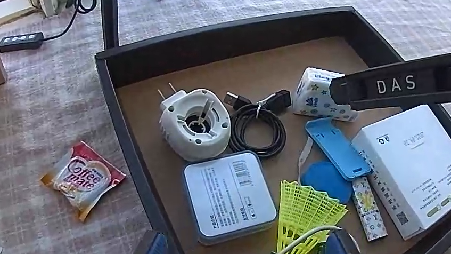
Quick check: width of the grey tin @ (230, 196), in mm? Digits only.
64
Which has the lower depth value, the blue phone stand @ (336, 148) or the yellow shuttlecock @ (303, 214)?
yellow shuttlecock
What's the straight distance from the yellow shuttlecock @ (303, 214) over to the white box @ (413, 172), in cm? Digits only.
13.2
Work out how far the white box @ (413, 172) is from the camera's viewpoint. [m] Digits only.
0.288
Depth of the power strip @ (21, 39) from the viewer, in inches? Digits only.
12.5
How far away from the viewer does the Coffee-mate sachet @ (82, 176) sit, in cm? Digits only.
26.0
